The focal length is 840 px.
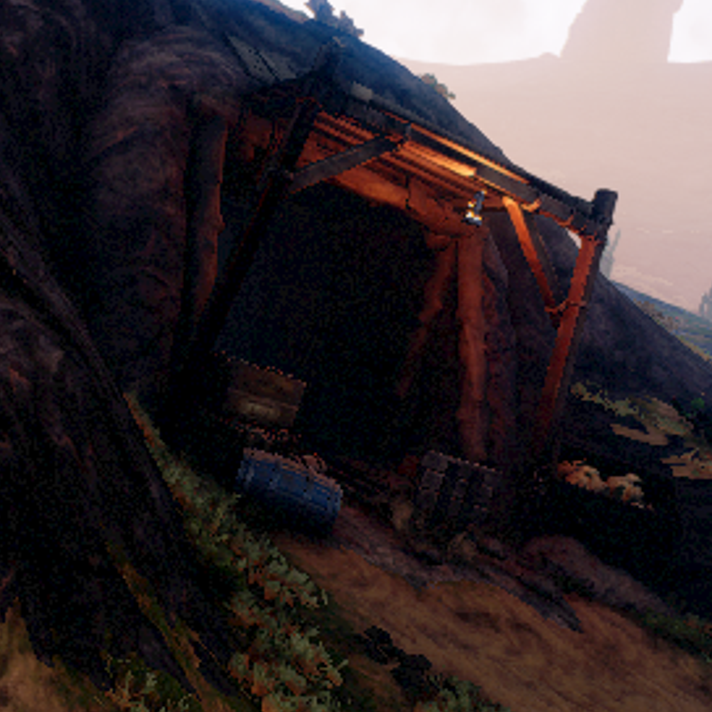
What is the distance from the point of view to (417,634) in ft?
23.2

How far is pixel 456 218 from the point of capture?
13626 millimetres

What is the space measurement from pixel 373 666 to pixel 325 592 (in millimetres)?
1124

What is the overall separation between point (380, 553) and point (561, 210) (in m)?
5.47

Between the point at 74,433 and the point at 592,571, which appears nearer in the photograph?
the point at 74,433

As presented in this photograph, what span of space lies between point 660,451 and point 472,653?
24.0 ft

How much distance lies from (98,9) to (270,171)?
169 inches

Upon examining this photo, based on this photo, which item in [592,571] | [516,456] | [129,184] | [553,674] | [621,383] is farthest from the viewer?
[621,383]

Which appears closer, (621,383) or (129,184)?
(129,184)

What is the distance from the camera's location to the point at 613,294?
56.8 feet

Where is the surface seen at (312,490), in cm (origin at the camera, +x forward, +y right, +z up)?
(826, -49, -127)

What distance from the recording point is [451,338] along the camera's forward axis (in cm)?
1393

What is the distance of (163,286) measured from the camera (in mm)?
9736

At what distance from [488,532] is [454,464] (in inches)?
87.7

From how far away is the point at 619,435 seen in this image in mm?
13743

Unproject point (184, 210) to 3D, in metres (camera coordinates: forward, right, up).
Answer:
(10.37, -2.22, 1.88)

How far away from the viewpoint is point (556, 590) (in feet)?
32.5

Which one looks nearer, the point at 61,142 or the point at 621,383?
the point at 61,142

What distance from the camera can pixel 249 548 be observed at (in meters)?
6.63

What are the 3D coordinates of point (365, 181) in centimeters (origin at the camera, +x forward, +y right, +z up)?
(1259, 4, 262)

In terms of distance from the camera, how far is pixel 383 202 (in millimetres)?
12959

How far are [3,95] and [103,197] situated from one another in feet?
5.68

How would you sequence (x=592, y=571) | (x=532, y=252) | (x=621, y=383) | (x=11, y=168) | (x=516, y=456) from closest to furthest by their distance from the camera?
(x=11, y=168) → (x=592, y=571) → (x=532, y=252) → (x=516, y=456) → (x=621, y=383)
